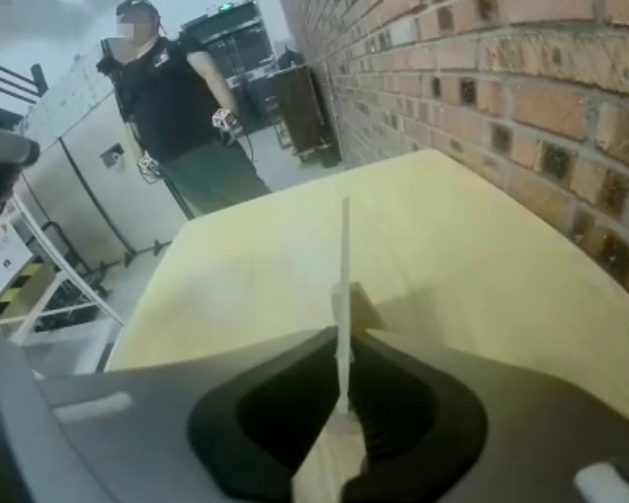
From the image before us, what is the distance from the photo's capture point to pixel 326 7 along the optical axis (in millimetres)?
782

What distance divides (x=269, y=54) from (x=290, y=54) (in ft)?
6.747

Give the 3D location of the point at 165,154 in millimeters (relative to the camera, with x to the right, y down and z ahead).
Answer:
(-782, -469, 1085)

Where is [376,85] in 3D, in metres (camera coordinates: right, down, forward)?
(0.195, -0.545, 0.648)

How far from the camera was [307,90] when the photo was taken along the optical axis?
6.936ft

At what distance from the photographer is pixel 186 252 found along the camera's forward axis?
0.438m

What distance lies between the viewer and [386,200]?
36.6cm

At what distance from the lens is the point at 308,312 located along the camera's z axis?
26.1cm

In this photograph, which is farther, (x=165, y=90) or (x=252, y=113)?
(x=252, y=113)

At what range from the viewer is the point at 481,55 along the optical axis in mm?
207

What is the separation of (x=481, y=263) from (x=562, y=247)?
0.343 feet

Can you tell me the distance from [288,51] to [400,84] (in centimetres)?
335.5

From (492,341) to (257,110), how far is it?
226.28 inches

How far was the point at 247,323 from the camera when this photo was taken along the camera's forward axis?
0.904 feet

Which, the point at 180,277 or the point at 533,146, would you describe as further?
the point at 180,277

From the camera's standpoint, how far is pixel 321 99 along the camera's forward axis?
7.208ft

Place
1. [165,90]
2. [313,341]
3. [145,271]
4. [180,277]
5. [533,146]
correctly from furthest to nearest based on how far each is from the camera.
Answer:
1. [145,271]
2. [165,90]
3. [180,277]
4. [533,146]
5. [313,341]

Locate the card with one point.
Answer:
(346,274)
